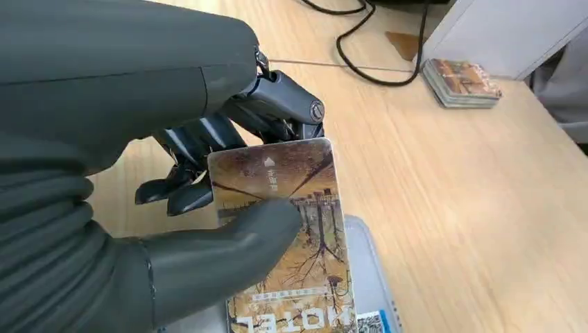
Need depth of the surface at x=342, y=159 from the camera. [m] 0.256
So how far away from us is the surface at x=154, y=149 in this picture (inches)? 8.4
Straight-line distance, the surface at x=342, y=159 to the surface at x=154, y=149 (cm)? 14.6
